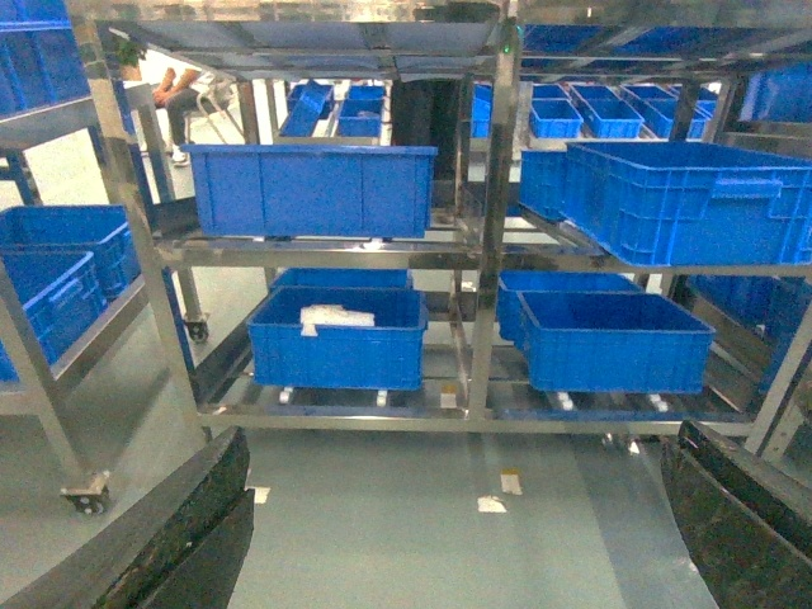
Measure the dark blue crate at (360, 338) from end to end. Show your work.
Actual size: about 40.4 cm
Endpoints: (250, 336), (421, 340)
Size in pixels = sqrt((421 - 250)^2 + (340 - 336)^2) = 171 px
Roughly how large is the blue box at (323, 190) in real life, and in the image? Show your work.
Actual size: about 45.2 cm
Endpoints: (195, 189), (431, 191)
Size in pixels = sqrt((431 - 195)^2 + (191 - 189)^2) = 236 px
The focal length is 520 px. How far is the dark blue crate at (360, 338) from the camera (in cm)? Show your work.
Depth = focal length * actual size / size in pixels = 520 * 40.4 / 171 = 122.9 cm
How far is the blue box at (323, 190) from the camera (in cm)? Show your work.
Depth = focal length * actual size / size in pixels = 520 * 45.2 / 236 = 99.6 cm
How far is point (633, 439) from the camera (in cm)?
150.9
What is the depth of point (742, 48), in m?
0.995
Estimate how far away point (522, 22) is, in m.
0.788
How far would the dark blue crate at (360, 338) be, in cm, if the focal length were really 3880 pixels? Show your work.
Depth = focal length * actual size / size in pixels = 3880 * 40.4 / 171 = 916.7 cm
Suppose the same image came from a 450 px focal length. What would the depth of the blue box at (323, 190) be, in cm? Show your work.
Depth = focal length * actual size / size in pixels = 450 * 45.2 / 236 = 86.2 cm
